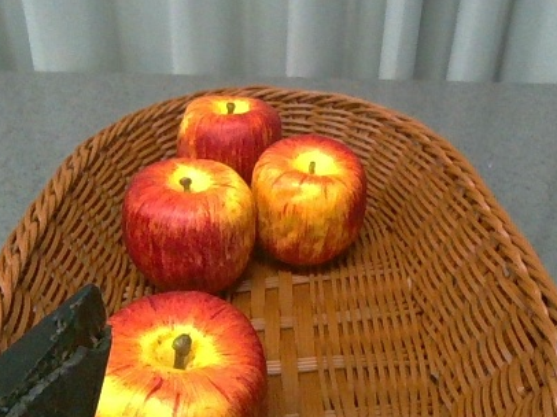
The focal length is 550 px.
- Compute the distance along the gripper's forward axis from the finger tips to the brown wicker basket near <417, 379>.
[A] 0.05 m [B] 0.09 m
- [B] 0.09 m
- alignment move for the brown wicker basket near <417, 379>?
[A] left by 0.06 m and down by 0.14 m [B] left by 0.06 m and up by 0.14 m [C] right by 0.06 m and down by 0.14 m [D] right by 0.06 m and up by 0.14 m
- [C] right by 0.06 m and down by 0.14 m
- gripper to the red apple near <188, 207>: go left or go right?
[A] left [B] right
- [A] left
- How deep is the glossy red-and-yellow apple near <310, 180> relative to the fingertips, in the gripper's pointing direction?
[A] 0.17 m [B] 0.08 m
- [A] 0.17 m
